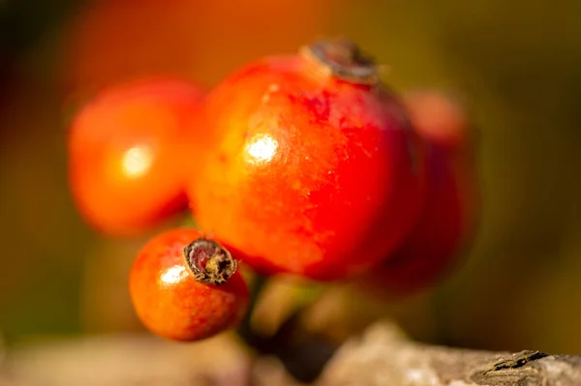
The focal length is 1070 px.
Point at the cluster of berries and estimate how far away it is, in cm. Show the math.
Position in the image: (272, 182)
Edge pixels: (72, 191), (470, 170)
Apparent size = sqrt((470 - 72)^2 + (191 - 170)^2) = 399 px
Actual size ≈ 1.7 cm
Distance from the camera = focal length * actual size / apparent size = 1070 * 1.7 / 399 = 4.6 cm
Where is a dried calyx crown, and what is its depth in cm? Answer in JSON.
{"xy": [343, 60], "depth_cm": 4.7}
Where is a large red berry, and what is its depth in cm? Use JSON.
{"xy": [308, 163], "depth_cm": 4.3}
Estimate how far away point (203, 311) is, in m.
0.043
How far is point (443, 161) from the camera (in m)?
0.054
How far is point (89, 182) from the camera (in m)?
0.051
